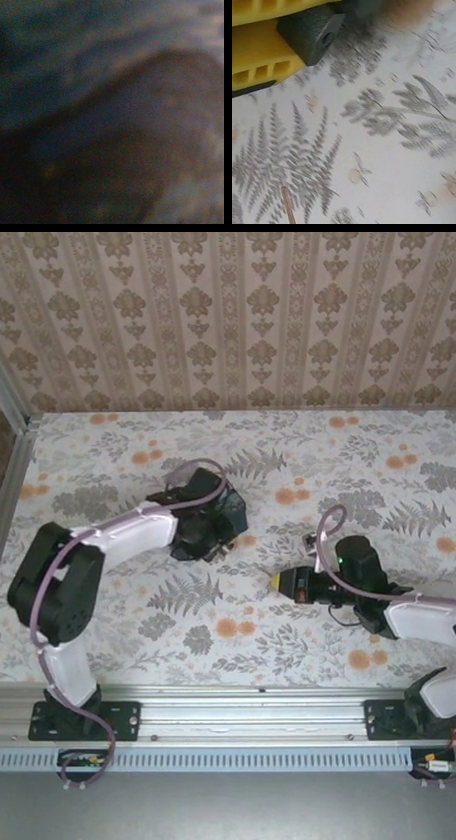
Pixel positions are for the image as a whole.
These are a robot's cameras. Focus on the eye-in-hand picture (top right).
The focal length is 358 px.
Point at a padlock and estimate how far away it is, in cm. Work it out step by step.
Pixel: (312, 31)
Edges: (291, 47), (337, 6)
Size in the image = sqrt((337 - 291)^2 + (47 - 6)^2) = 62 px
Real size ≈ 3.0 cm
Distance = focal length * real size / size in the image = 358 * 3.0 / 62 = 17.3 cm
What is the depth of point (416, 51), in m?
0.184
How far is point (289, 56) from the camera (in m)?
0.180
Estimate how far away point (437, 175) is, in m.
0.161
